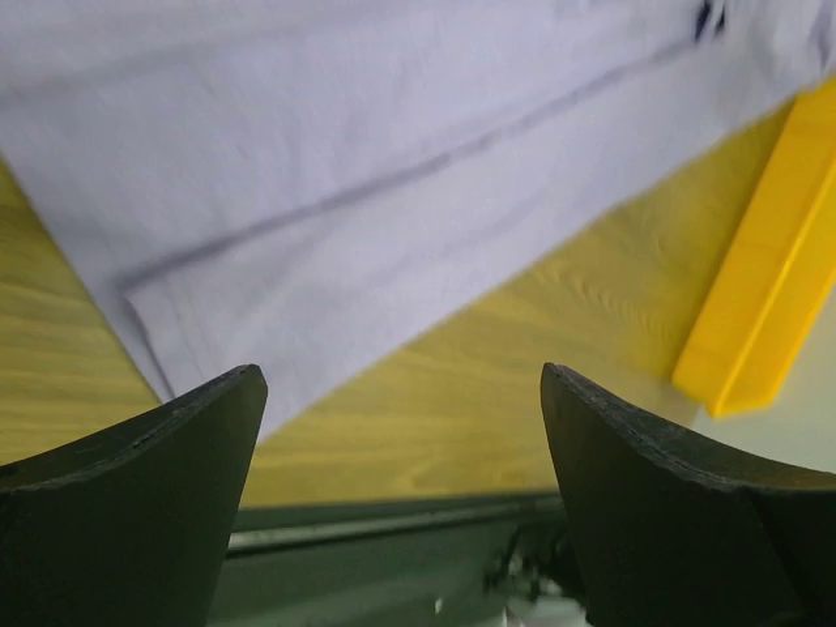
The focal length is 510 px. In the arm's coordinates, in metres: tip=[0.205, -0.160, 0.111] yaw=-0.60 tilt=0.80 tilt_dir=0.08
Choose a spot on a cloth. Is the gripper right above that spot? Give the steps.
Cloth: pixel (282, 186)
Where the gripper would land: (261, 283)
Offset right in the picture ~ 0.014 m
Offset up in the picture ~ 0.040 m
Picture right, in the arm's axes = (cos(yaw), sin(yaw)) = (cos(-0.60), sin(-0.60)) = (0.825, -0.565)
Picture up, in the arm's axes = (-sin(yaw), cos(yaw)) = (0.565, 0.825)
Move = offset right * picture right + offset up * picture up = 0.014 * (0.825, -0.565) + 0.040 * (0.565, 0.825) = (0.034, 0.025) m
Target = tip + move = (0.205, -0.160) + (0.034, 0.025) = (0.239, -0.135) m
Length of the move = sqrt(0.034**2 + 0.025**2) = 0.042 m
Lined up (within 0.02 m)? 0.042 >= 0.02, so no
